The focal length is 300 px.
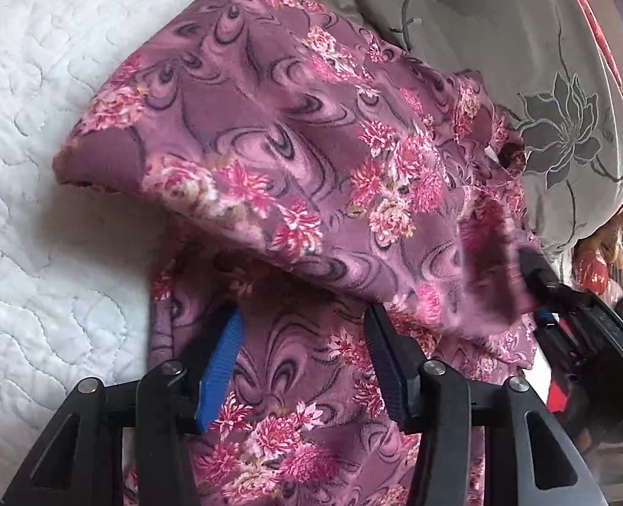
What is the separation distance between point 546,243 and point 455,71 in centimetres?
37.1

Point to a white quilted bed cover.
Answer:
[4, 159]

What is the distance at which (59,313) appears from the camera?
75 mm

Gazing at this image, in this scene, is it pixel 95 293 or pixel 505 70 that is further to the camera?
pixel 505 70

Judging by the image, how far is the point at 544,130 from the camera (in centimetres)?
25.5

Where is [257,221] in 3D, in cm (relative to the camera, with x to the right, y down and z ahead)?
(-1.6, -0.9, 8.8)

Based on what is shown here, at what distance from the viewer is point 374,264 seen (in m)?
0.123

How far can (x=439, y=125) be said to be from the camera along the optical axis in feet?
0.700

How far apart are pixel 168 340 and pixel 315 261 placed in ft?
0.196

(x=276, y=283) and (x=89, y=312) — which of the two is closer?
(x=89, y=312)

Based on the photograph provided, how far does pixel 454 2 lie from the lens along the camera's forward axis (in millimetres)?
176

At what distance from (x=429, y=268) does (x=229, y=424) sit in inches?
4.73

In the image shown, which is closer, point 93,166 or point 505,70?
point 93,166

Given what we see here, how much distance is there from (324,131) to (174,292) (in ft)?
0.280

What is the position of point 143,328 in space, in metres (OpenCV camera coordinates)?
(-0.060, 0.028, 0.093)

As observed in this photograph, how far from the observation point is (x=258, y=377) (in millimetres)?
114

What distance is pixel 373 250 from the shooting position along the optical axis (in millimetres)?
124

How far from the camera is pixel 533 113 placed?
9.58 inches
